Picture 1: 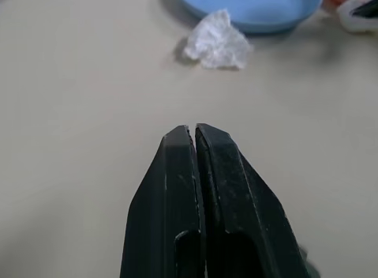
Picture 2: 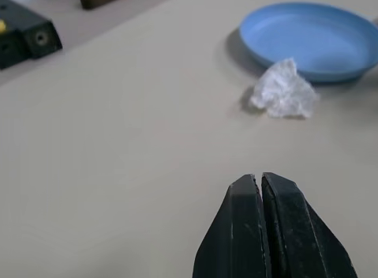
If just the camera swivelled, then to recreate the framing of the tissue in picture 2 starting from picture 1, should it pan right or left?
left
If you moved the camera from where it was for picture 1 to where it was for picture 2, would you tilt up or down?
up
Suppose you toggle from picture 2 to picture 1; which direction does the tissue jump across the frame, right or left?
left
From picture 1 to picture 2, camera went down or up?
up
